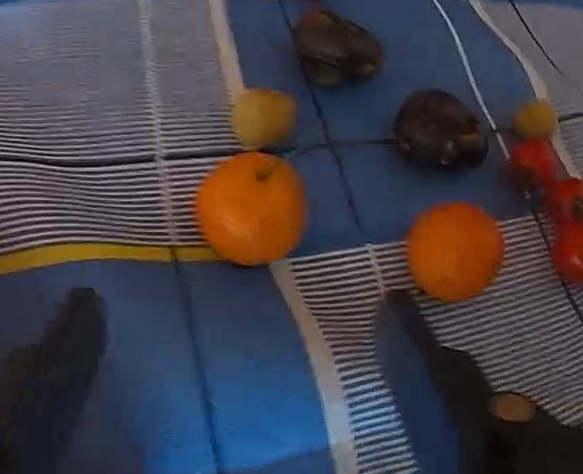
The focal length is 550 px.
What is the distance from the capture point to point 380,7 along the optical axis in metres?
0.296

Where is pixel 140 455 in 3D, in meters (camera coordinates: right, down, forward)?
(-0.048, 0.075, 0.169)

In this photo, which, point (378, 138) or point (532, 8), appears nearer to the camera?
point (378, 138)

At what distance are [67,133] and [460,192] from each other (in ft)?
0.594

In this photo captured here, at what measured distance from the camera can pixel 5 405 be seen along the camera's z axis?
7.3cm

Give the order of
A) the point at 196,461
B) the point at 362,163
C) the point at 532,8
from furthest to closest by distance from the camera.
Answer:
the point at 532,8 → the point at 362,163 → the point at 196,461

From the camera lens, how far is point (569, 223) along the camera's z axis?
233 mm

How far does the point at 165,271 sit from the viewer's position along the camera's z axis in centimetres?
19.8

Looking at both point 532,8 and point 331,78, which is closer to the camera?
point 331,78

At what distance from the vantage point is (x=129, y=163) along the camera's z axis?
0.722 ft

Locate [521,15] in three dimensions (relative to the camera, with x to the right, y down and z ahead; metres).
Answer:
(0.161, -0.144, 0.326)

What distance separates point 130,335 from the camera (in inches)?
7.21

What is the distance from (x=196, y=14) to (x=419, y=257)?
0.561 ft

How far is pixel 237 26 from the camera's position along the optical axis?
0.270m

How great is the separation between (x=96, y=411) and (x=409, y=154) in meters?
0.171

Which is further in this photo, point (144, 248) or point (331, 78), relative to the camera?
point (331, 78)

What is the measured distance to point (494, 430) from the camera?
3.03 inches

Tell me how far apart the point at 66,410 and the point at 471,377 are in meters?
0.070

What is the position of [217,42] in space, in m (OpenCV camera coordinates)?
(-0.037, -0.098, 0.262)

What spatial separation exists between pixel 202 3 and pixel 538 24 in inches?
8.95

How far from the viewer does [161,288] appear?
0.635 feet

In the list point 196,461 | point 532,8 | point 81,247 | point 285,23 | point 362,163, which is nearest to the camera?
point 196,461
